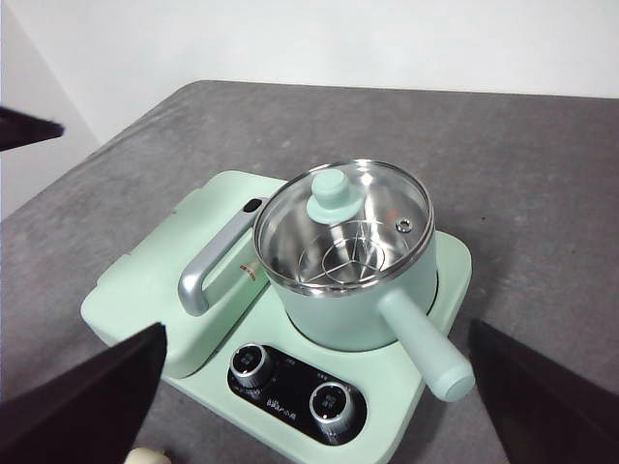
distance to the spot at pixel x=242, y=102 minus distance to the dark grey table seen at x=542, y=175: 37.0 centimeters
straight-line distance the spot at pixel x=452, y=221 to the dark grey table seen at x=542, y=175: 13.5 centimeters
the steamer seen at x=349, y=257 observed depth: 38.9 centimeters
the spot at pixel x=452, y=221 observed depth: 53.9 centimeters
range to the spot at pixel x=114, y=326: 42.8 centimeters
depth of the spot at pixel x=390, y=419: 33.6 centimeters
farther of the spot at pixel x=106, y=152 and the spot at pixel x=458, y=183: the spot at pixel x=106, y=152
